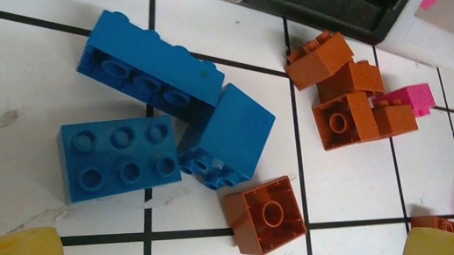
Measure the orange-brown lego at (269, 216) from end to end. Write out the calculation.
Actual size ≈ 3.6 cm
Edges: (233, 229), (298, 207)
Size in the image = √((298 − 233)² + (229 − 207)²) = 69 px
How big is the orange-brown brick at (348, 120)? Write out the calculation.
Actual size ≈ 3.7 cm
Edges: (318, 129), (372, 113)
Size in the image = √((372 − 318)² + (129 − 113)²) = 56 px
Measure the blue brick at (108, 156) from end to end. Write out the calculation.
Actual size ≈ 4.8 cm
Edges: (61, 164), (175, 146)
Size in the image = √((175 − 61)² + (164 − 146)²) = 115 px
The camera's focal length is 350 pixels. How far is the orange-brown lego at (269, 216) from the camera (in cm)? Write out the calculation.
Distance = focal length × actual size ÷ size in the image = 350 × 3.6 ÷ 69 = 18.3 cm
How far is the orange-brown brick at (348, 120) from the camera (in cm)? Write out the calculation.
Distance = focal length × actual size ÷ size in the image = 350 × 3.7 ÷ 56 = 23.1 cm
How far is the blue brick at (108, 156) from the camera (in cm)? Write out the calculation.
Distance = focal length × actual size ÷ size in the image = 350 × 4.8 ÷ 115 = 14.6 cm
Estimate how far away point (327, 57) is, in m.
0.218
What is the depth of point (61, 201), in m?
0.149
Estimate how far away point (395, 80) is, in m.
0.306
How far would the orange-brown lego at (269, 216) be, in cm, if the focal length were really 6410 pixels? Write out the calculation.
Distance = focal length × actual size ÷ size in the image = 6410 × 3.6 ÷ 69 = 334.4 cm
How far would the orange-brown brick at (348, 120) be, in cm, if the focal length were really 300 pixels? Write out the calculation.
Distance = focal length × actual size ÷ size in the image = 300 × 3.7 ÷ 56 = 19.8 cm
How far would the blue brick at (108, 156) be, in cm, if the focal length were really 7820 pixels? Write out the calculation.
Distance = focal length × actual size ÷ size in the image = 7820 × 4.8 ÷ 115 = 326.4 cm
